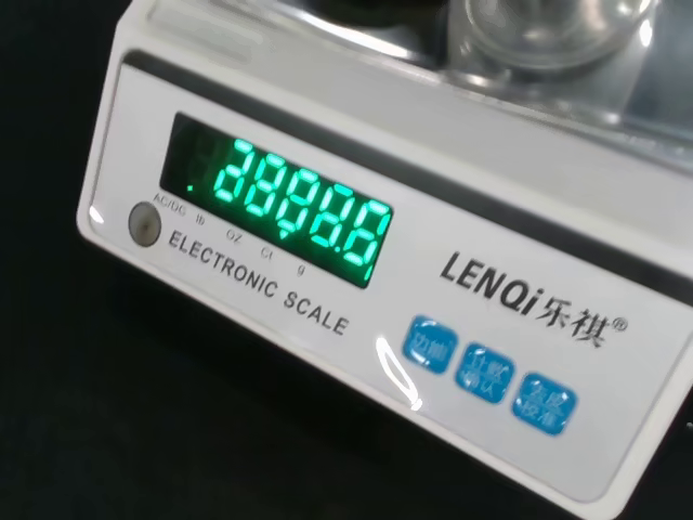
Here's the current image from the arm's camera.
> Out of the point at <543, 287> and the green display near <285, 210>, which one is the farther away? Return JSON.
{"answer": "green display near <285, 210>"}
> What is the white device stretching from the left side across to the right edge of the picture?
An electronic scale
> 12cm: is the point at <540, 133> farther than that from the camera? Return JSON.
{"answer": true}
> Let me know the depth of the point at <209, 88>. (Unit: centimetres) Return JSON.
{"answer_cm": 19.8}
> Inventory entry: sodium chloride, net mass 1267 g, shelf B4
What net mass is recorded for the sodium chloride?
1267 g
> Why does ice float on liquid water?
Ice is less dense than liquid water because its molecules are spaced farther apart when frozen.
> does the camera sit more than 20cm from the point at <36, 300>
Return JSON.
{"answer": true}
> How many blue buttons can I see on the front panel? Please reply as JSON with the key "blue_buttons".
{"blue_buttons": 3}
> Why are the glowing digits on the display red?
They're green, not red.
